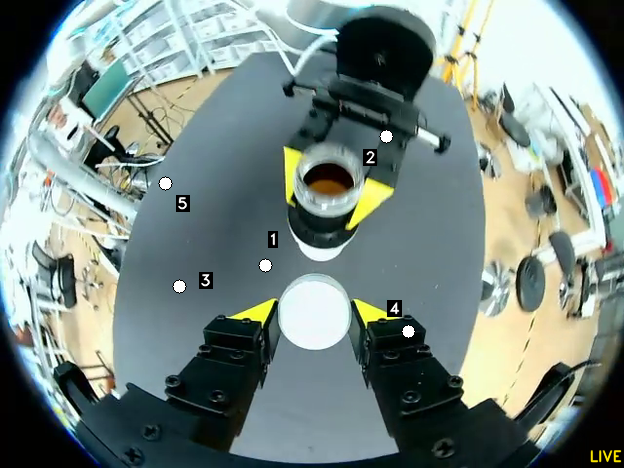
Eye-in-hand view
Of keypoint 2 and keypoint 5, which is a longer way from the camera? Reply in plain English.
Between keypoint 2 and keypoint 5, the one lying at greater depth is keypoint 5.
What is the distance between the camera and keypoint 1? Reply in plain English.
In this image, the depth of keypoint 1 is roughly 11.2 in.
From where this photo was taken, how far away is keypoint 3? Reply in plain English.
Seen from the camera, keypoint 3 lies at a depth of 11.0 in.
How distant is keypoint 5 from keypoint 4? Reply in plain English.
The distance from keypoint 4 to keypoint 5 is 18.5 in.
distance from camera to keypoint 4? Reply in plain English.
Keypoint 4 is at a depth of 2.8 in.
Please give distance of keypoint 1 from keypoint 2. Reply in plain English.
Between keypoint 1 and keypoint 2, the distance is 9.0 in.
